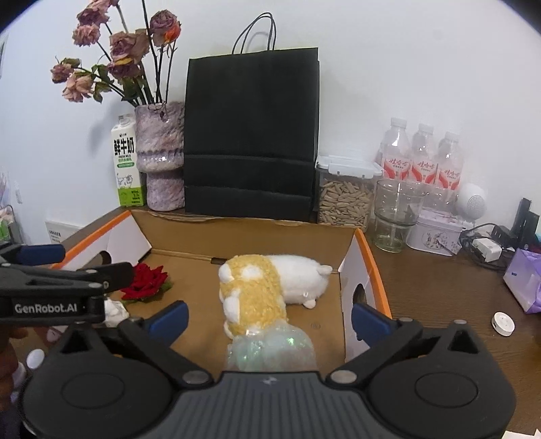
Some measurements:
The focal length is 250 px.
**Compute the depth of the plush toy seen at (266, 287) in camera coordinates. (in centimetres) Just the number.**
23.0

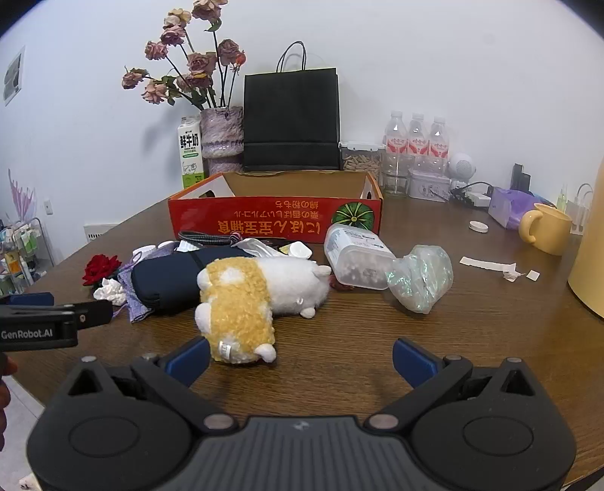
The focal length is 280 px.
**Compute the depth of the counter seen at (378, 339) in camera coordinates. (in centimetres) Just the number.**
23.6

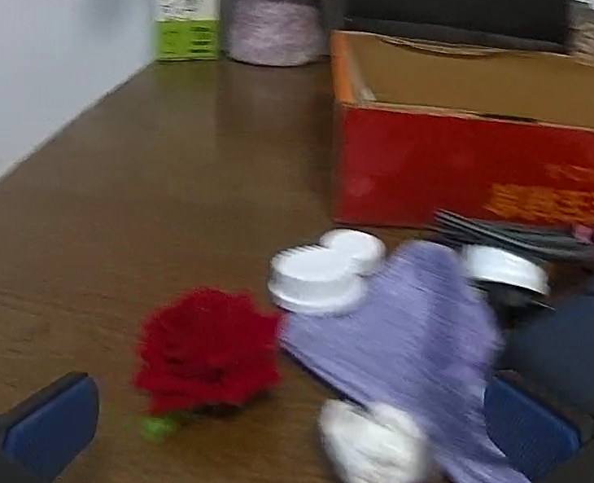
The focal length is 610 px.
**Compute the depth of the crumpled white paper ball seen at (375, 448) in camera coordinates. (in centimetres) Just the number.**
17.8

